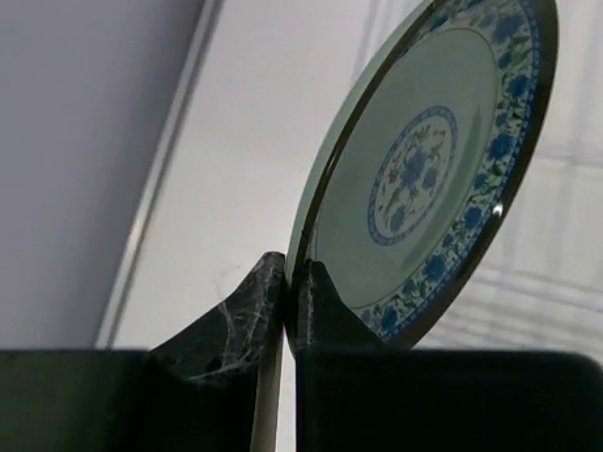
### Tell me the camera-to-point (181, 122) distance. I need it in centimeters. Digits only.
48.4

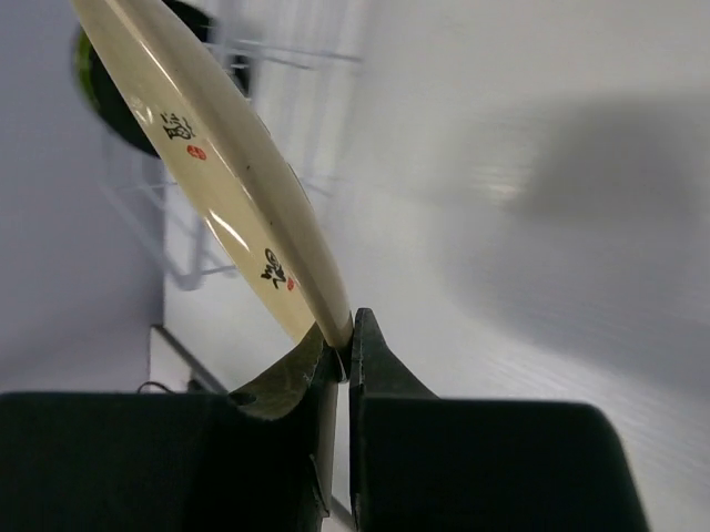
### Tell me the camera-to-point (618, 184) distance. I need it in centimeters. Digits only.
20.3

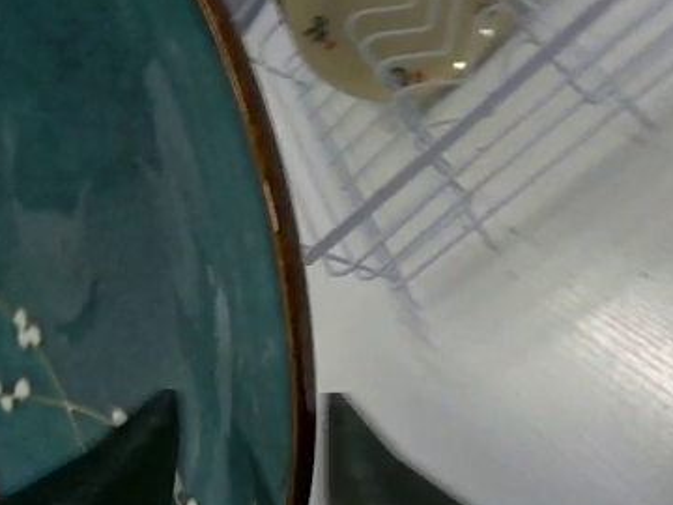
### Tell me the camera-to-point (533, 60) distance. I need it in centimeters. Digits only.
50.4

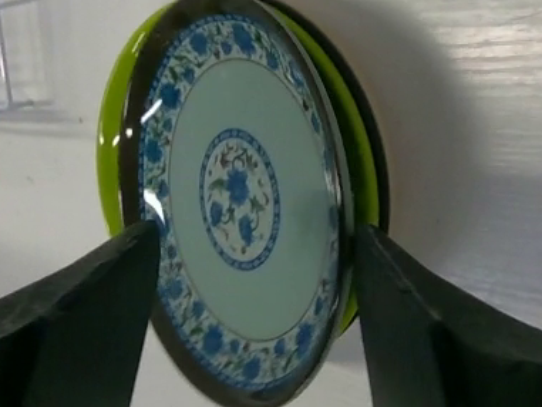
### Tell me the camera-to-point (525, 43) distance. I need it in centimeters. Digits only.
16.4

